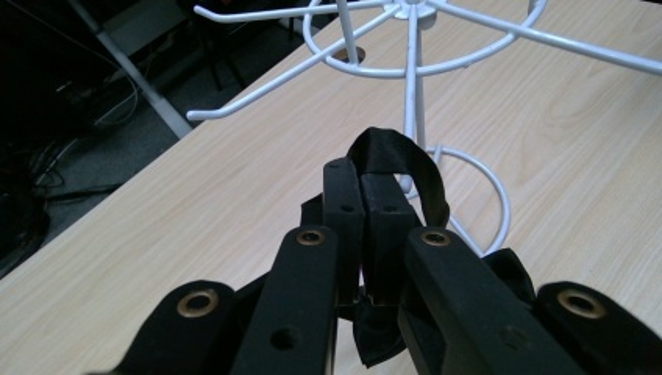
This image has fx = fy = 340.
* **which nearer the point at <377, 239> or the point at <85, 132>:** The point at <377, 239>
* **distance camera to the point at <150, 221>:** 0.4 metres
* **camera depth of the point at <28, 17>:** 1.3 metres
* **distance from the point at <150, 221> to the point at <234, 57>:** 1.4 metres
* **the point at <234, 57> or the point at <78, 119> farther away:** The point at <234, 57>
